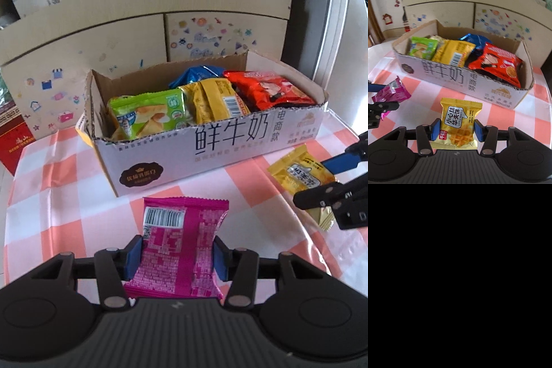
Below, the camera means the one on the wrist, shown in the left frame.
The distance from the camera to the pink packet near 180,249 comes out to 13.9 cm.
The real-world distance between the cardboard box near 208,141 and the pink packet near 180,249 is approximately 10.5 cm.
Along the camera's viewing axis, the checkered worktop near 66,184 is 23.0 cm out.
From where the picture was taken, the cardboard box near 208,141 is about 19.5 cm away.
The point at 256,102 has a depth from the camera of 22.2 cm.
